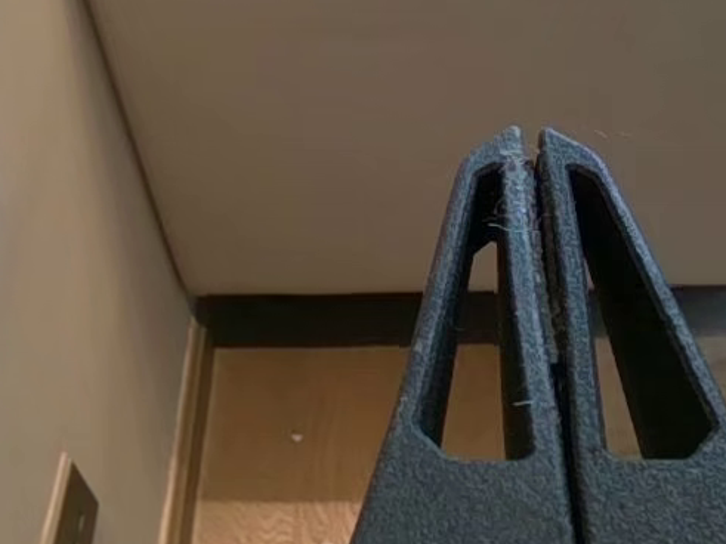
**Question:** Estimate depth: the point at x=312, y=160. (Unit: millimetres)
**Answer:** The point at x=312, y=160 lies at roughly 949 millimetres from the camera.

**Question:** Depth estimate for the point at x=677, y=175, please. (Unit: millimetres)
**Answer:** The distance between the lens and the point at x=677, y=175 is 964 millimetres.

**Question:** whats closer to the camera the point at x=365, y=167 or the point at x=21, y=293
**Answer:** Weighing the point at x=365, y=167 against the point at x=21, y=293 for camera distance, the nearer is the point at x=21, y=293.

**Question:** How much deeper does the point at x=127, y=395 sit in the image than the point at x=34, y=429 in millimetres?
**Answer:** Seen from the camera, the point at x=127, y=395 lies further off than the point at x=34, y=429 by about 243 millimetres.

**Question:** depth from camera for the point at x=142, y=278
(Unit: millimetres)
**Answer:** The picture puts the point at x=142, y=278 at a depth of 986 millimetres.

